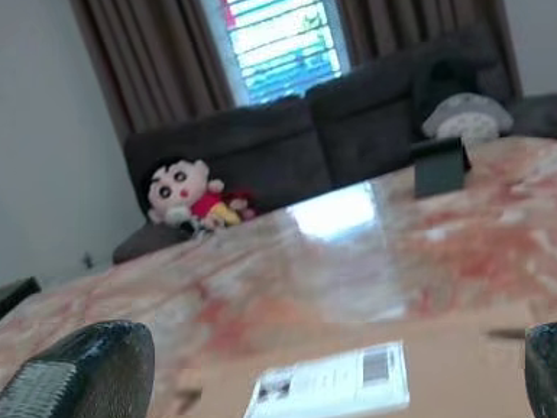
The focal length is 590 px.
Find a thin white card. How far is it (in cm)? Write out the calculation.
Location: (349, 385)
Edges: (251, 402), (406, 374)
Size in pixels = sqrt((406 - 251)^2 + (402 - 374)^2) = 158 px
Actual size: about 10.5 cm
Distance = focal length * actual size / size in pixels = 590 * 10.5 / 158 = 39.2 cm
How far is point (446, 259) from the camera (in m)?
0.56
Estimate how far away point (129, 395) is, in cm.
9.1
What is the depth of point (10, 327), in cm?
85.5
